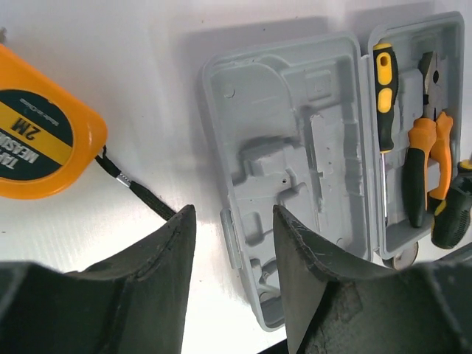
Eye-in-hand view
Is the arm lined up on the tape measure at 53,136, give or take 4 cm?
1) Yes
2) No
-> 2)
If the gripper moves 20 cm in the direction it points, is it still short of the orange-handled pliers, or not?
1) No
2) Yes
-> 1)
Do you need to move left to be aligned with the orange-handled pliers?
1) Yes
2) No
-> 2)
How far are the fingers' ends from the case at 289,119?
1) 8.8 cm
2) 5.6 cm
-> 1)
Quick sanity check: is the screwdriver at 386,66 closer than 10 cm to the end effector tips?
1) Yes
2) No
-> 2)
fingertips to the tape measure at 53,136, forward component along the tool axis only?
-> 1.9 cm
